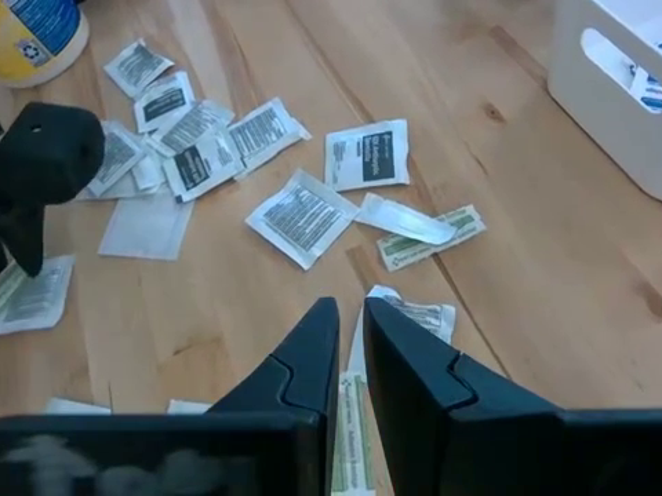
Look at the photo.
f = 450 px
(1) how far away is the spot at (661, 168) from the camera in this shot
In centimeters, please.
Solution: 23.0 centimeters
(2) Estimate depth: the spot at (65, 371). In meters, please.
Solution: 0.280 meters
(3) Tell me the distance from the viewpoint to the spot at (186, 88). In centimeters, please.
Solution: 36.7 centimeters
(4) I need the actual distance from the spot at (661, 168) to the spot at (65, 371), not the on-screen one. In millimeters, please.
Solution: 360 millimeters
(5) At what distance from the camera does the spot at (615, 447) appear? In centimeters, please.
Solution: 3.7 centimeters
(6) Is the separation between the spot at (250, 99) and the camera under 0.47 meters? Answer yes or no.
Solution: yes
